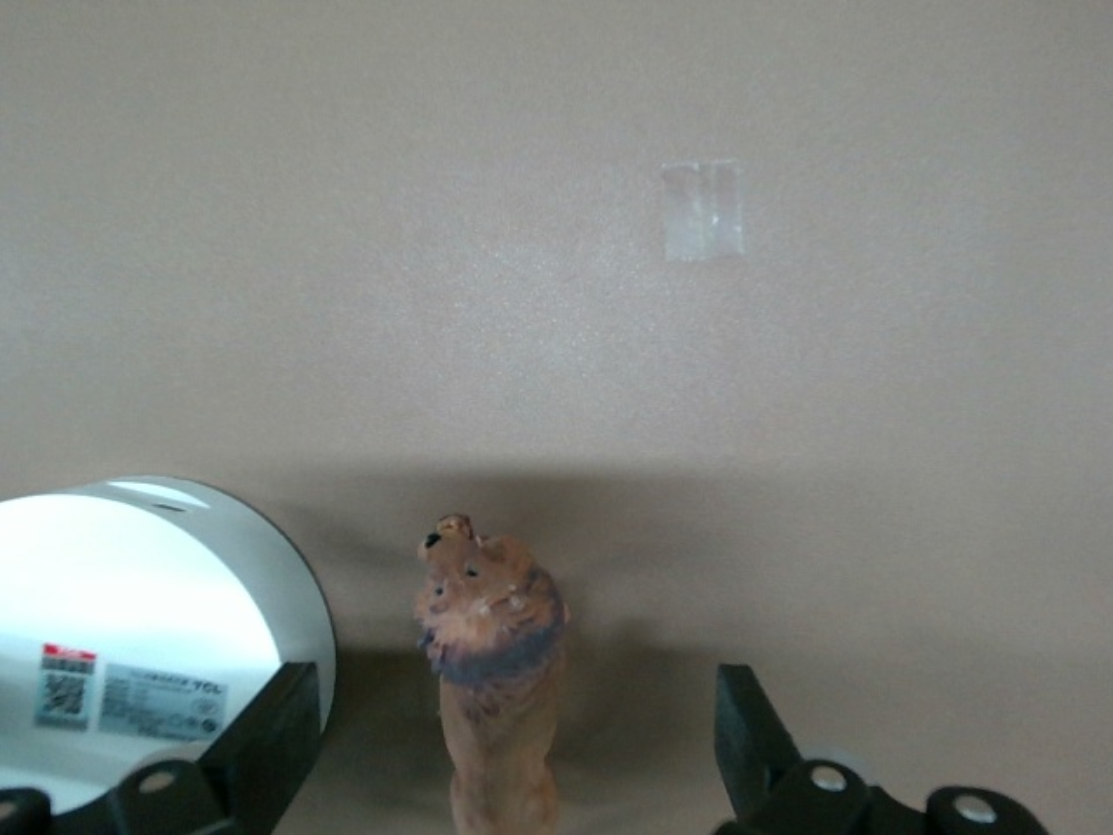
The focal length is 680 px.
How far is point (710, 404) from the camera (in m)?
0.208
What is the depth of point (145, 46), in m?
0.203
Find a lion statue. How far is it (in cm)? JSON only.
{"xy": [496, 688], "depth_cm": 14.2}
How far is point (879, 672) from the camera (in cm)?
21.1
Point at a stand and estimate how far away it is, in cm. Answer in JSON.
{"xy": [192, 592], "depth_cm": 17.6}
